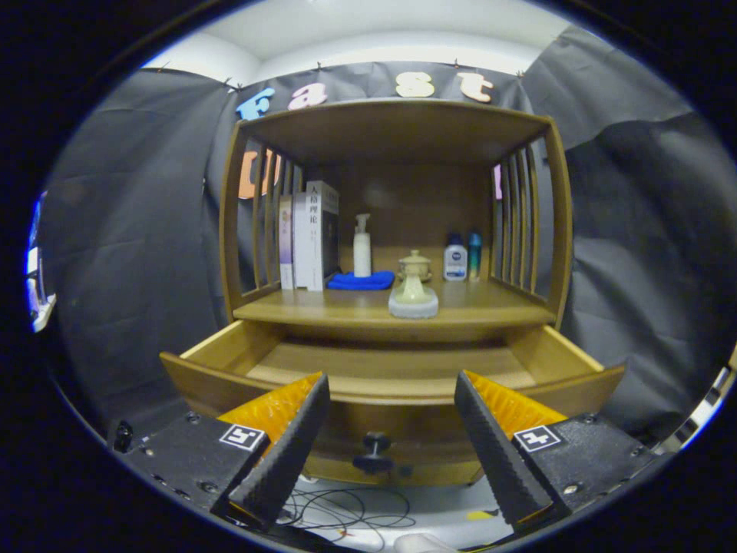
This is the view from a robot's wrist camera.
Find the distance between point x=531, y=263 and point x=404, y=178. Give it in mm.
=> approx. 428 millimeters
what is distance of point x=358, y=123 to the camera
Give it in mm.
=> approx. 364 millimeters
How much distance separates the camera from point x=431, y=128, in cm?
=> approx. 37.2 centimeters
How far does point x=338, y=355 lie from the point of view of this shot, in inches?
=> approx. 17.2 inches
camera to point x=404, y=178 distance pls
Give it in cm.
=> approx. 63.1 centimeters
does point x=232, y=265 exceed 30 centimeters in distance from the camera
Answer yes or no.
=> yes
